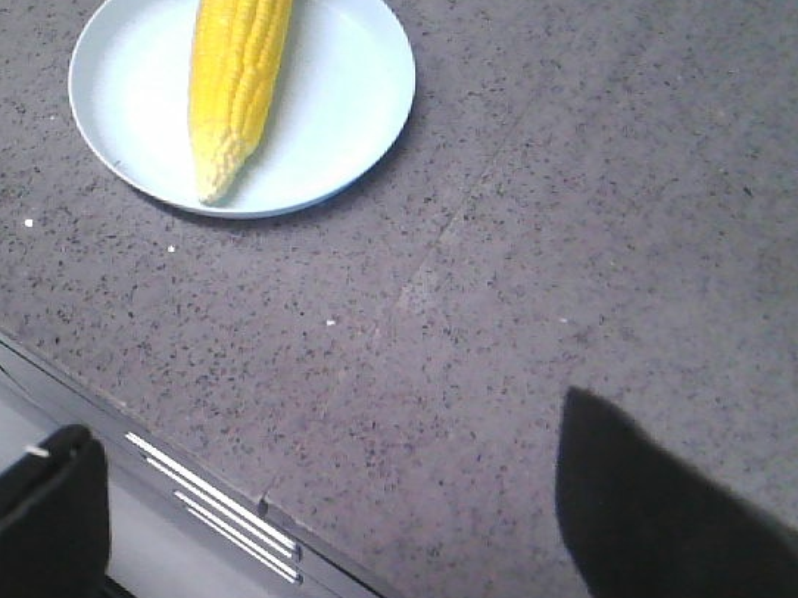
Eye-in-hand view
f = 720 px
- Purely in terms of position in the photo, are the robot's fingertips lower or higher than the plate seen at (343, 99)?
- lower
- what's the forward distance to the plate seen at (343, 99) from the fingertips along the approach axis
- around 12.4 in
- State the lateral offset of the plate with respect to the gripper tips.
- right 0.2 in
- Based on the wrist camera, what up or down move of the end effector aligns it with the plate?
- up 0.8 in
